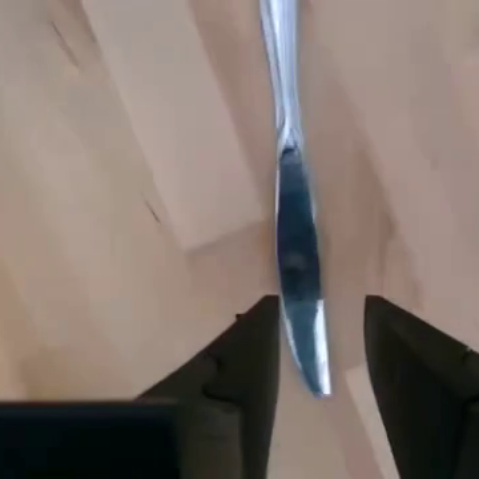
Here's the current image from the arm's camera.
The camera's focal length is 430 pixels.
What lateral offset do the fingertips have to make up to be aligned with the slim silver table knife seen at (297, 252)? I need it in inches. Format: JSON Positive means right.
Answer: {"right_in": -0.2}
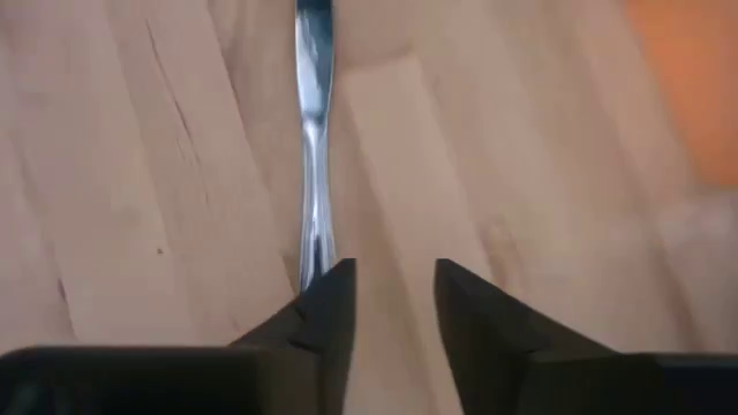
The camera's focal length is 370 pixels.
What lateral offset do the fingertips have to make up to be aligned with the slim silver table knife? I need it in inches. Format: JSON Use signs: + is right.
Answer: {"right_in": -1.4}
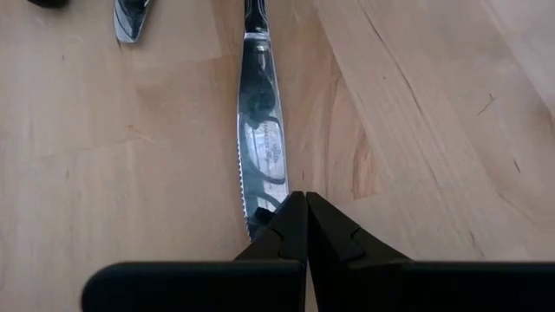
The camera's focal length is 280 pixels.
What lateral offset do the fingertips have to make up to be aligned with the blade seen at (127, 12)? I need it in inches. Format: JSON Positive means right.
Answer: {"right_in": -3.3}
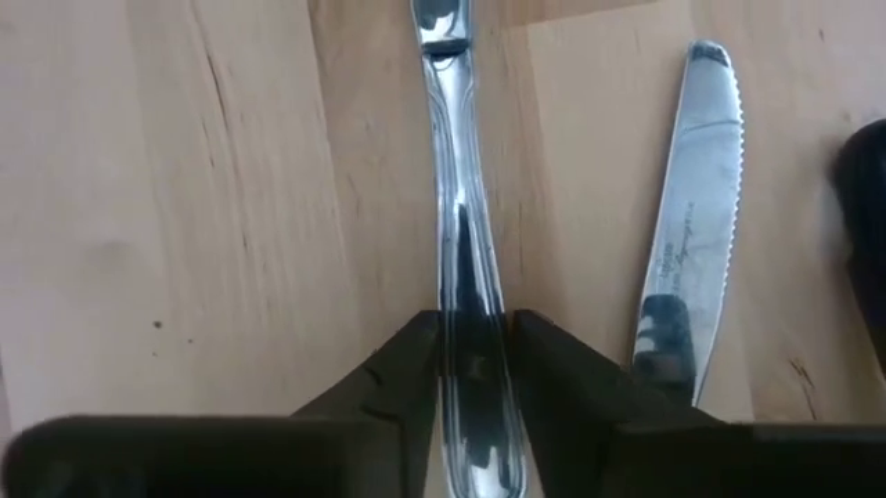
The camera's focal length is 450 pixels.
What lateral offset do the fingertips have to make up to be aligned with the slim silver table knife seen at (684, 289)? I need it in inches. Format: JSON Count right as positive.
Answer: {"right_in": 1.5}
